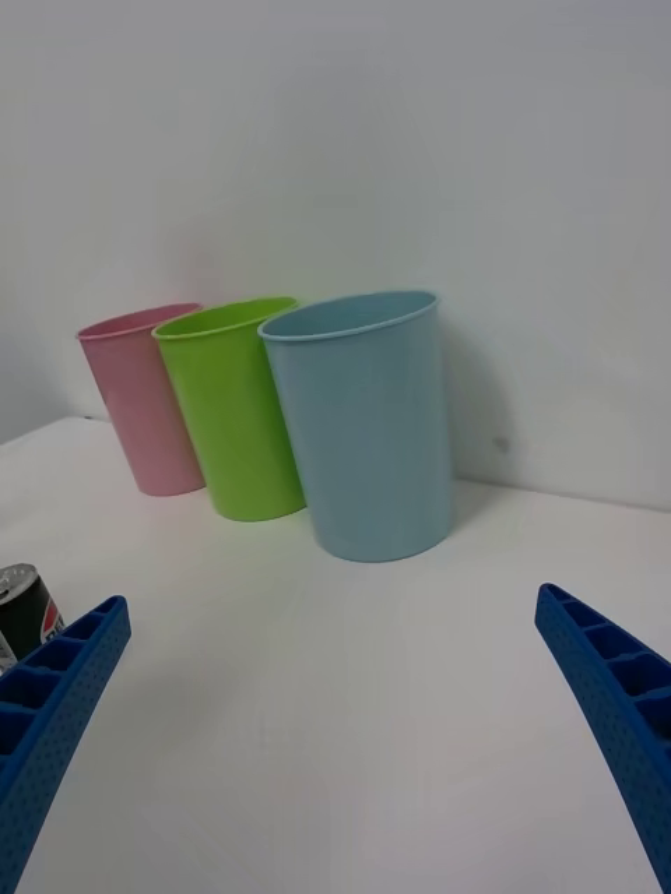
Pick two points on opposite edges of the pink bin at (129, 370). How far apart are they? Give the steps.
Physical span: about 25.1 cm
Edges: (138, 312), (141, 491)
Apparent span = sqrt((141 - 138)^2 + (491 - 312)^2) = 179 px
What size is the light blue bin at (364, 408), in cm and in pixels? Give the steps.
Physical span: about 26.3 cm
Edges: (346, 297), (370, 560)
Apparent span = sqrt((370 - 346)^2 + (560 - 297)^2) = 264 px
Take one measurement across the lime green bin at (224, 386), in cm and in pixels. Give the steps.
Physical span: about 26.8 cm
Edges: (222, 306), (263, 519)
Apparent span = sqrt((263 - 222)^2 + (519 - 306)^2) = 217 px
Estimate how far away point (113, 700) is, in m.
0.42
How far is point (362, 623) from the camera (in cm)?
44.8
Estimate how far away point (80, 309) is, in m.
0.95
